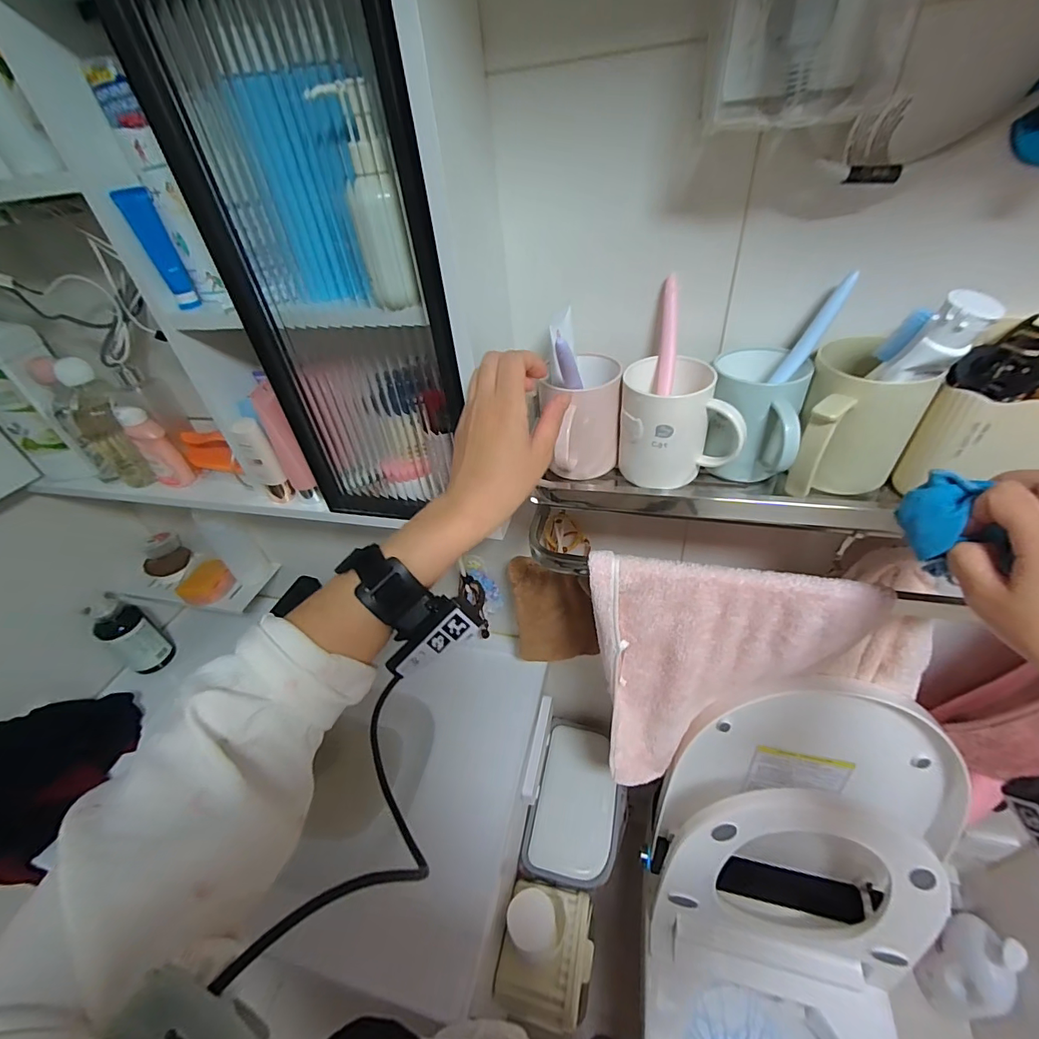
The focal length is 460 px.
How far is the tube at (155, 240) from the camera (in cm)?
43.3
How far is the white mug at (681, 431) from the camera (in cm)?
42.8
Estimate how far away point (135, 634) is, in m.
0.808
